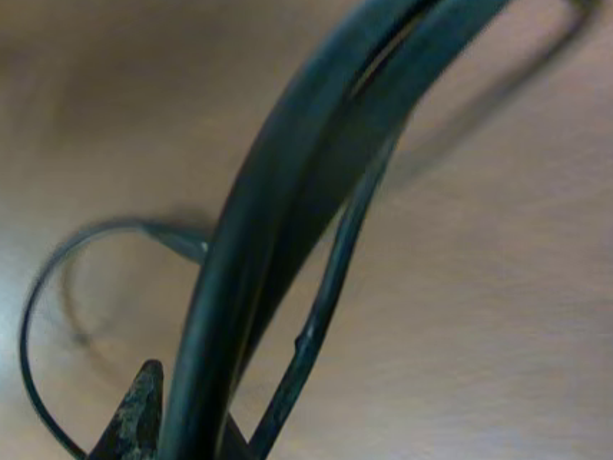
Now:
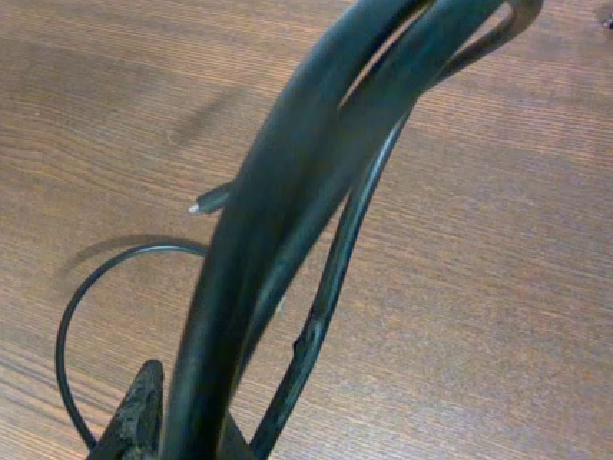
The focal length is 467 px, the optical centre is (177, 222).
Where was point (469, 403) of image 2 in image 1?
out of view
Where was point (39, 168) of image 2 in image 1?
[229, 120]
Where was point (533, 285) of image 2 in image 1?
out of view
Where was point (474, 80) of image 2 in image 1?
out of view
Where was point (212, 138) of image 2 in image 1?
[488, 111]
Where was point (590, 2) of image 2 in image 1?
out of view
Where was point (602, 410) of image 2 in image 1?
out of view
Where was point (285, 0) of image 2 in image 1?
out of view
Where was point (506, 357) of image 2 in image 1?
out of view
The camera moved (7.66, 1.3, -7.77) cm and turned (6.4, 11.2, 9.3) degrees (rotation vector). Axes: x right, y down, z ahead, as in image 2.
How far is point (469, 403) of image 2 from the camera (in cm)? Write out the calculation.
In image 1: out of view, so can't triangulate
Depth by eye ≈ 29.3 cm
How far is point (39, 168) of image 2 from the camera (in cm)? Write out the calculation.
In image 1: (229, 120)
Lens distortion: small
Without the rotation = (229, 120) rotated by (-6.4, -11.2, -9.3) degrees = (125, 174)
Disparity in x = 125 − 39 = 86 px
Pixels from centre = 125 − 177 = -52 px
Depth = (focal length × move right − pixels from centre × move ahead) / disparity = (467 × 7.66 − (-52) × (-7.77)) / 86 = (3577.22 − 404.04) / 86 = 3173.18 / 86 = 36.9 cm
